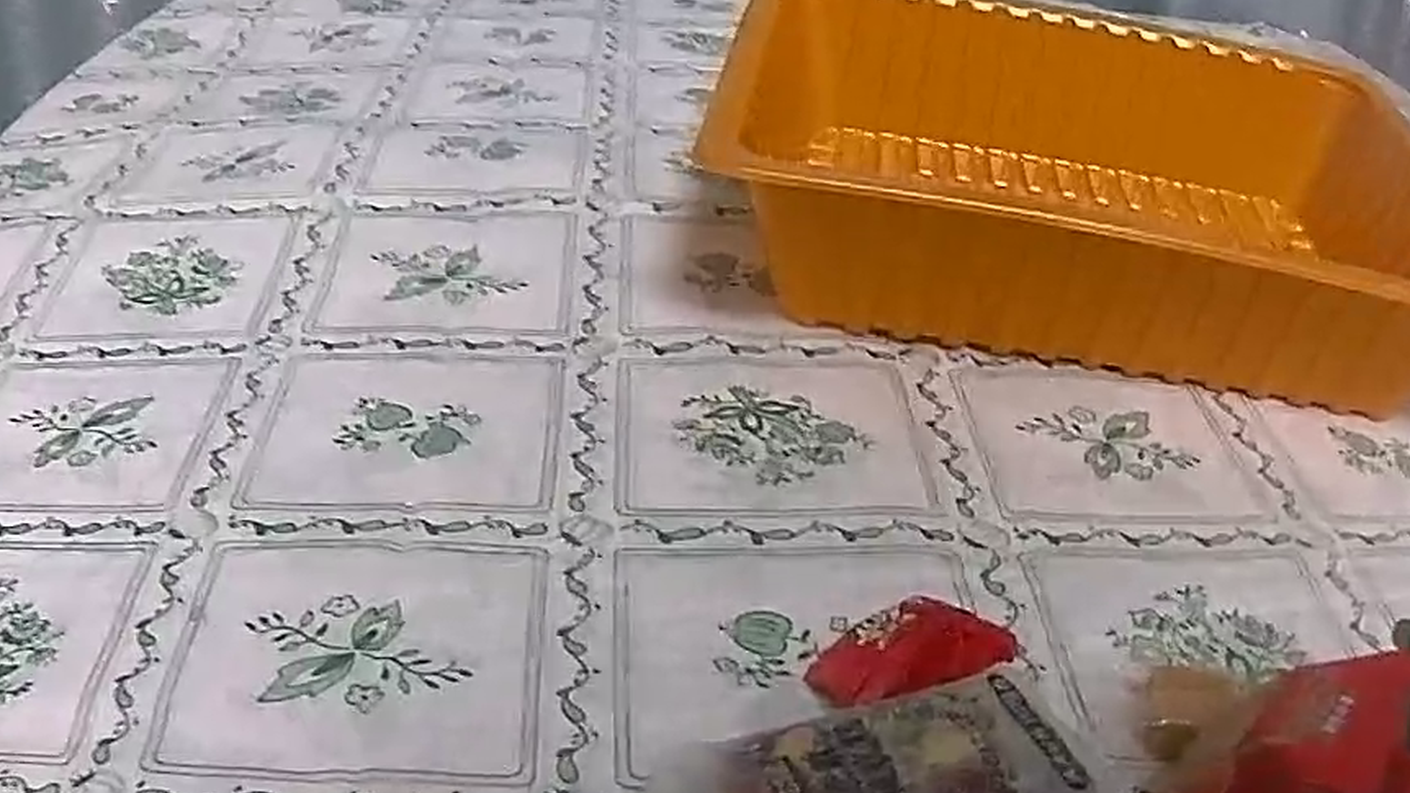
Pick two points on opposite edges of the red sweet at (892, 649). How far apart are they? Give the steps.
Actual size: about 4.2 cm
Endpoints: (807, 671), (997, 623)
Apparent size = sqrt((997 - 807)^2 + (671 - 623)^2) = 196 px
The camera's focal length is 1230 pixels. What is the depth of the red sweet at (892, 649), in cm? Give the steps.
Depth = focal length * actual size / apparent size = 1230 * 4.2 / 196 = 26.4 cm
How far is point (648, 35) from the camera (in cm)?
59.6
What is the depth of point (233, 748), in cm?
23.3
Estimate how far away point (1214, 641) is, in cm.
29.1
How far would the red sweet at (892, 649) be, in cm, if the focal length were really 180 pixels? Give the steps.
Depth = focal length * actual size / apparent size = 180 * 4.2 / 196 = 3.9 cm
